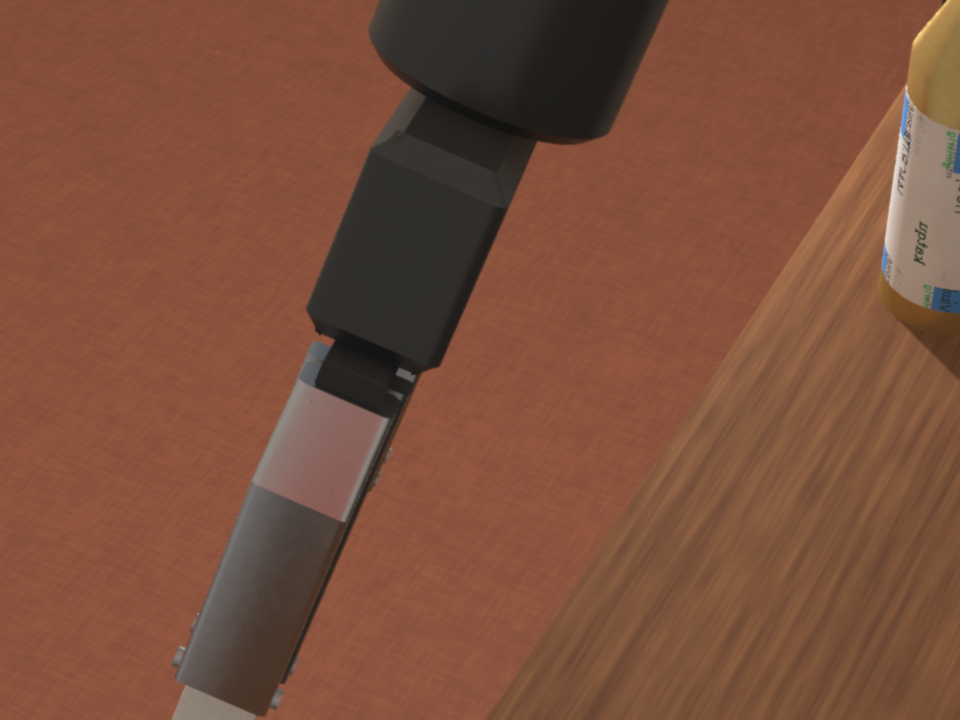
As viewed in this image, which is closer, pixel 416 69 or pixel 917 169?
pixel 416 69

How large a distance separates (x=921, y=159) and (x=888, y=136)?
7.30 inches

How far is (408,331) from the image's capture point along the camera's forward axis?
0.456m

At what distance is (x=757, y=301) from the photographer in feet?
8.114

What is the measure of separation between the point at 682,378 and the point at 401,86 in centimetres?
60.9

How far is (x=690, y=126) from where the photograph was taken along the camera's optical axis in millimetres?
2714

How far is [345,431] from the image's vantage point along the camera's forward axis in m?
0.453

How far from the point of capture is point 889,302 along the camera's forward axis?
116.7cm

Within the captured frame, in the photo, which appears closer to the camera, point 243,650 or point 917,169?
point 243,650

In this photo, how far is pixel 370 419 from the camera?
0.455 m

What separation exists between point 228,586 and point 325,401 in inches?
1.67

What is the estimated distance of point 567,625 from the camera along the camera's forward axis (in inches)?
39.82

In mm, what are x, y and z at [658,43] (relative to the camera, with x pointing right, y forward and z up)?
(219, 2845, 389)

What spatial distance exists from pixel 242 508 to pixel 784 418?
0.686 m

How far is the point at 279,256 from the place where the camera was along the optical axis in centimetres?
253.6

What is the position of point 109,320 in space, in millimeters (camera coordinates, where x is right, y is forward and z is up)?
(-393, 2457, 42)

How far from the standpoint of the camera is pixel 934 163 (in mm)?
1094

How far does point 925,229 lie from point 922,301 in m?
0.044

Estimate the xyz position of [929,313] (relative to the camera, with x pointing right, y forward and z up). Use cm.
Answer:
(22.3, 114.9, 2.3)

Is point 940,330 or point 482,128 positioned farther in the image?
point 940,330

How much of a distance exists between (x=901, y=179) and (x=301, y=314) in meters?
1.398
